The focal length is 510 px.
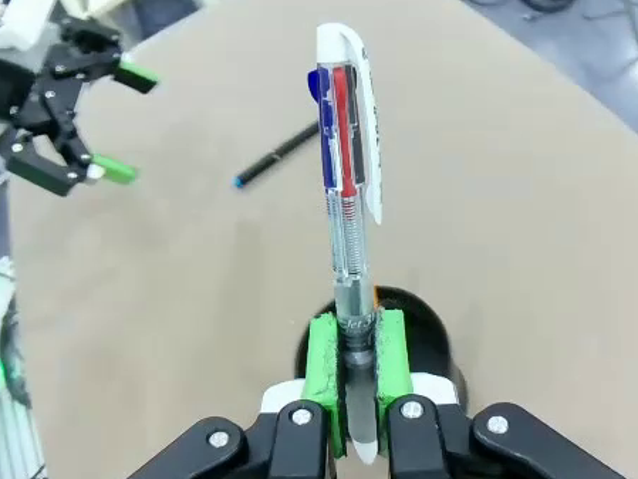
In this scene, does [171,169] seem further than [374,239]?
Yes

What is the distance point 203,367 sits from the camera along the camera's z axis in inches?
15.16

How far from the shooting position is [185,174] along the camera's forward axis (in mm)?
490

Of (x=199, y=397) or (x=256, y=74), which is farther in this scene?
(x=256, y=74)

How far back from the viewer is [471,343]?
1.090 feet

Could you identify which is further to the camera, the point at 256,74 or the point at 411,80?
the point at 256,74

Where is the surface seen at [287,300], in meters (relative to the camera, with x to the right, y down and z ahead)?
(-0.024, 0.046, 0.390)

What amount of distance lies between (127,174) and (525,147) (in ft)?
1.018

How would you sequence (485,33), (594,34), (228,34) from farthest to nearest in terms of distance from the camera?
(594,34) > (228,34) > (485,33)

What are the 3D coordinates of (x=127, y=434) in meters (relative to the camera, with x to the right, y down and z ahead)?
(-0.157, 0.157, 0.378)

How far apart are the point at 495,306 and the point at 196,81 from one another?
0.406m

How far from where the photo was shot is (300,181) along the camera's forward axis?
0.441 meters

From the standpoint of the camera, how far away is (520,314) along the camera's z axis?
32.9cm

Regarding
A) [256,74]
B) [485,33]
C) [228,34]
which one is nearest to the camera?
[485,33]

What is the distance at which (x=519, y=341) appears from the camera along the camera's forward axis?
321mm

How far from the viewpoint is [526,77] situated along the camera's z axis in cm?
42.0

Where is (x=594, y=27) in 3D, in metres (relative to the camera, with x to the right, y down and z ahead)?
(0.863, -0.672, 1.372)

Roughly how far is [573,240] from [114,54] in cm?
38.1

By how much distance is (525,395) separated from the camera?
303mm

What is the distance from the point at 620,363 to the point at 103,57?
439 millimetres

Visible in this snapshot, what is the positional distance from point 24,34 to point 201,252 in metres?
0.242

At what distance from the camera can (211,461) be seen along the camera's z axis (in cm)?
8.7

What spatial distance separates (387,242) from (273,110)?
19.2cm
